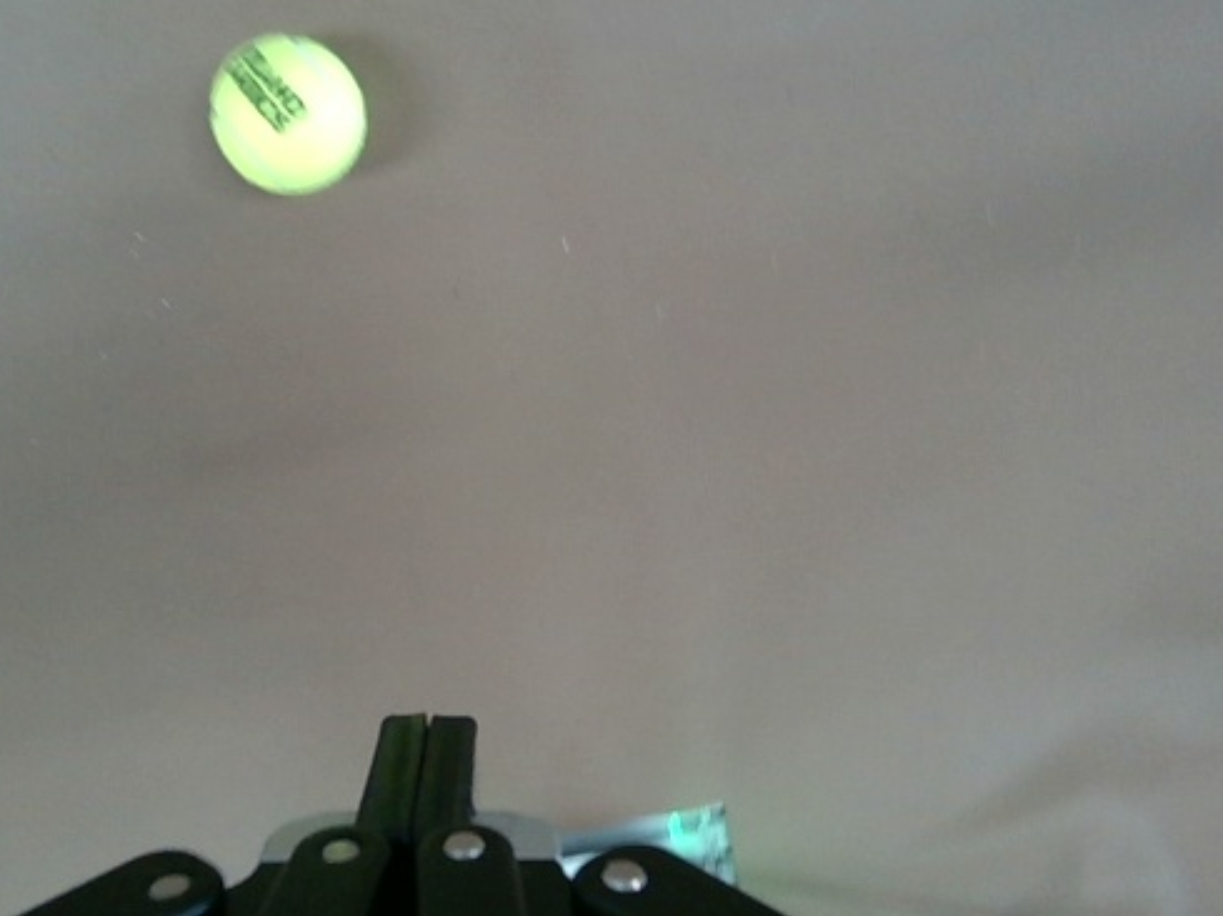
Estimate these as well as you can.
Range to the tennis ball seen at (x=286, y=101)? 0.409m
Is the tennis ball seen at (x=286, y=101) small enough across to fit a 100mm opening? yes
